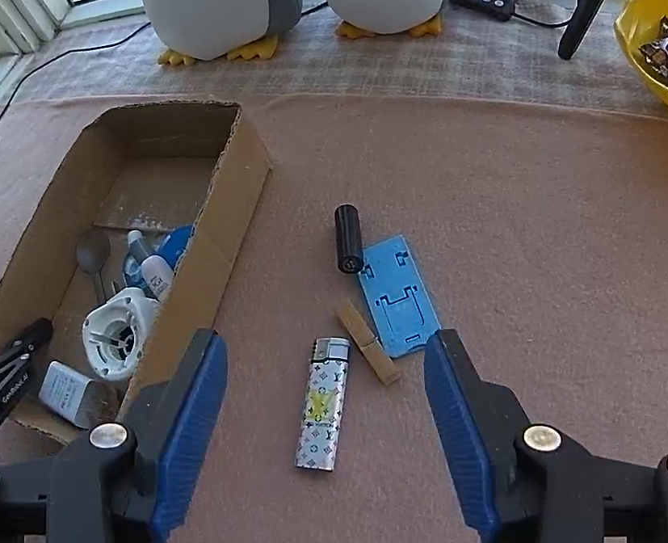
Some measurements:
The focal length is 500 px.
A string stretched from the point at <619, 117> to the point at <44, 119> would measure 637 mm.
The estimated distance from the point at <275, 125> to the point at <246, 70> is 101 mm.
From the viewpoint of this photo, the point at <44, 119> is 541 mm away.
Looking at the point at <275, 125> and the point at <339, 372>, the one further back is the point at <275, 125>.
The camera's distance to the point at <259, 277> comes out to 349 mm.
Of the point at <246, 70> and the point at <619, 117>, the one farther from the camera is the point at <246, 70>.
